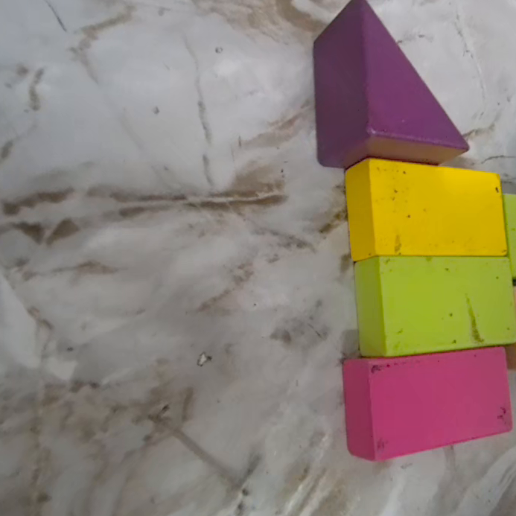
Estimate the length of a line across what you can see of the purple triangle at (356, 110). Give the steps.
Actual span ≈ 3.7 cm
Edges: (316, 139), (416, 70)
Span in the image = √((416 - 316)² + (139 - 70)²) = 121 px
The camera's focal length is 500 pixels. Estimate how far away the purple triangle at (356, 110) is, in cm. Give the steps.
Depth = focal length · actual span / span in the image = 500 · 3.7 / 121 = 15.3 cm
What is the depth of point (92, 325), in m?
0.130
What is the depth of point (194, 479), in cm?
13.8
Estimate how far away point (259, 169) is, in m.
0.158
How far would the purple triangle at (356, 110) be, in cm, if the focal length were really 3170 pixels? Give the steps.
Depth = focal length · actual span / span in the image = 3170 · 3.7 / 121 = 96.9 cm
